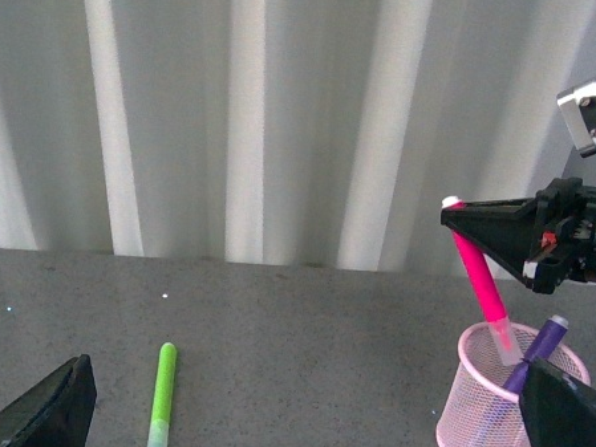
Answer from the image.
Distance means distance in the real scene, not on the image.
Query: Kindly provide the distance between the spot at pixel 506,120 and the spot at pixel 189,356. A rough figure will do.
Result: 0.44 m
Query: Camera-to-spot at pixel 550,40 range? A rough figure will do.
Result: 0.57 m
Query: At what distance from the camera does the spot at pixel 158,74 appear? A rough figure will do.
Result: 0.57 m
Query: In terms of distance from the camera, does the spot at pixel 189,356 exceed the spot at pixel 61,422? (yes/no)
Result: Yes
Query: Tell me which of the spot at pixel 32,366 and the spot at pixel 534,222 is more distant from the lens.
Result: The spot at pixel 32,366
